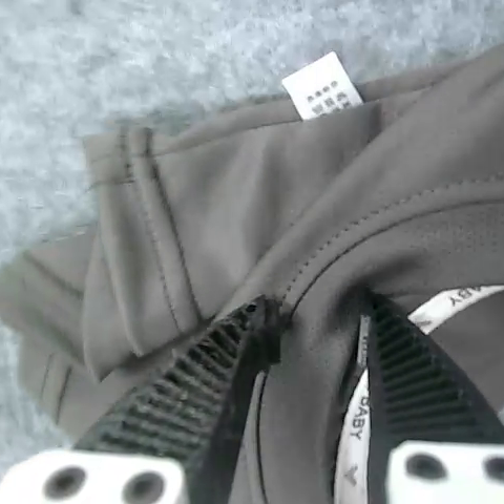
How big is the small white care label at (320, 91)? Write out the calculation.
Real span ≈ 1.6 cm
Edges: (295, 106), (347, 77)
Span in pixels = √((347 − 295)² + (106 − 77)²) = 60 px
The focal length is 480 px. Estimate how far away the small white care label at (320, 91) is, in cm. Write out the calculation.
Distance from the camera = focal length × real span ÷ span in pixels = 480 × 1.6 ÷ 60 = 12.8 cm
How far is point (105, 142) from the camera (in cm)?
15.1
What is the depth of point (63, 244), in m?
0.17
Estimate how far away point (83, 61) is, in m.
0.14
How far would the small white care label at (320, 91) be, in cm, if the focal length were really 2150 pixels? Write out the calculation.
Distance from the camera = focal length × real span ÷ span in pixels = 2150 × 1.6 ÷ 60 = 57.3 cm
